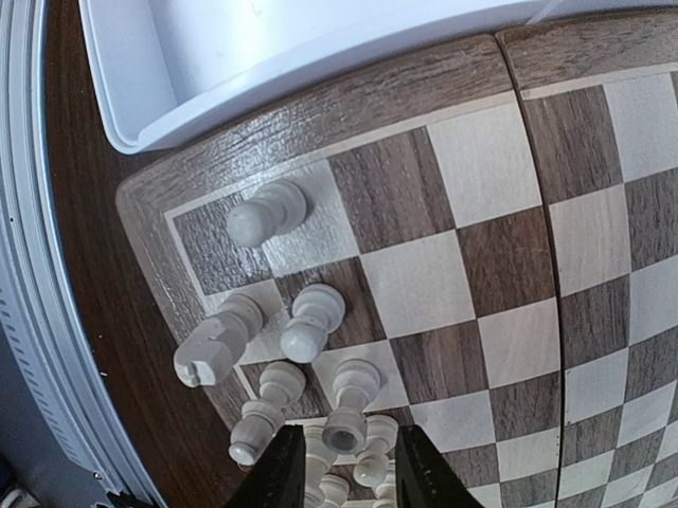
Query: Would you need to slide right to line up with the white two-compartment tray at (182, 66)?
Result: no
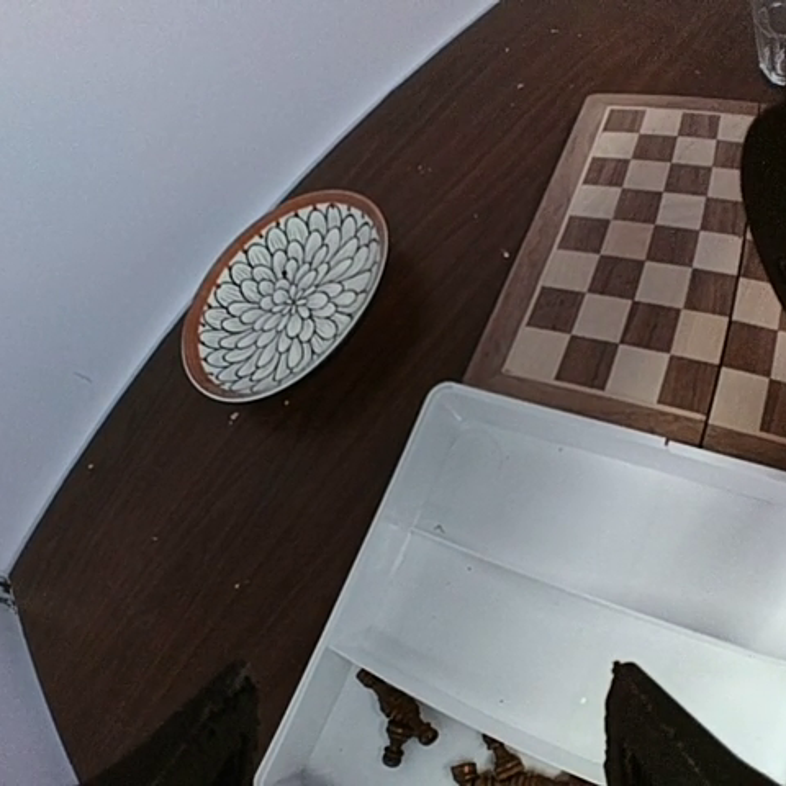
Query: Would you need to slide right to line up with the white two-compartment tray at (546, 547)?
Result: yes
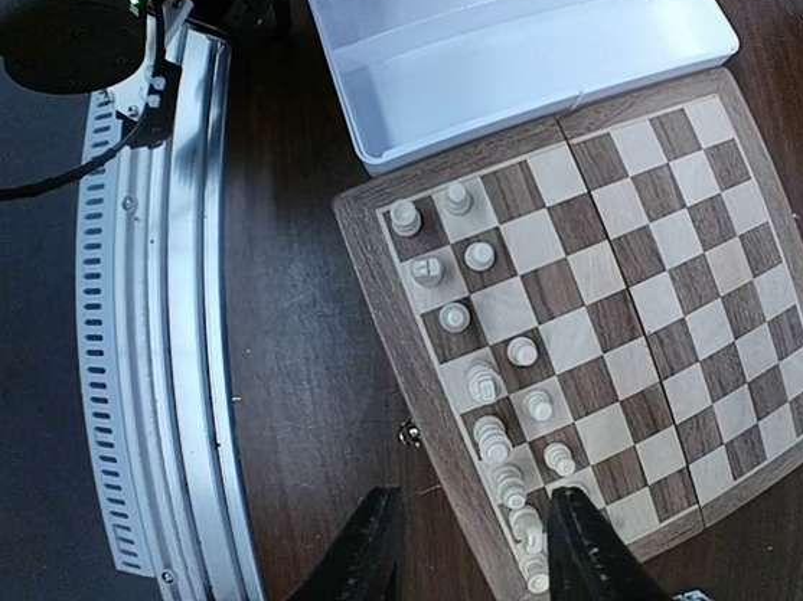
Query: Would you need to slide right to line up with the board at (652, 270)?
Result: yes
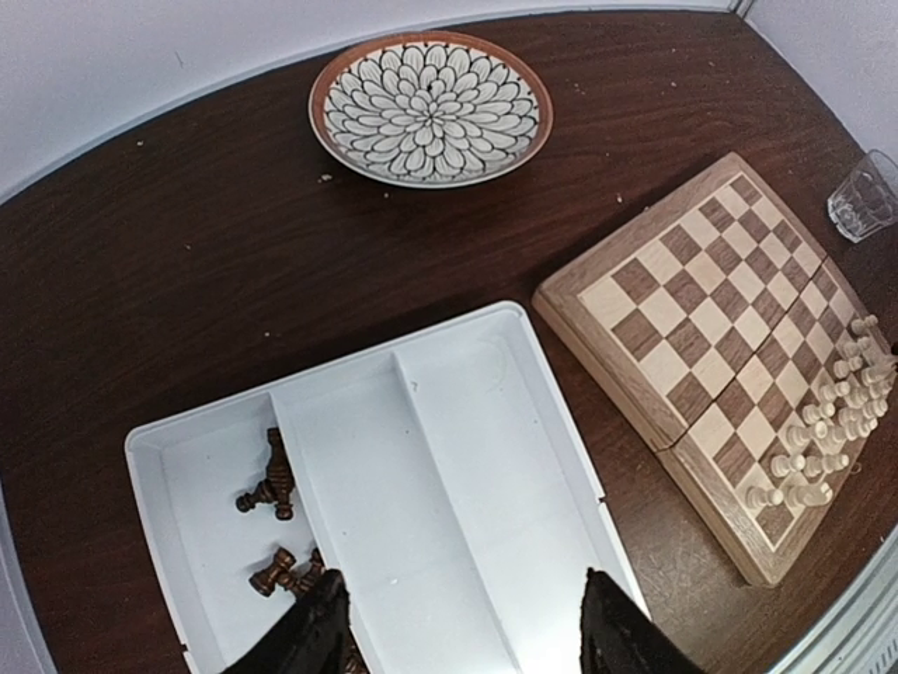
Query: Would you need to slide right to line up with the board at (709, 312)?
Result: yes
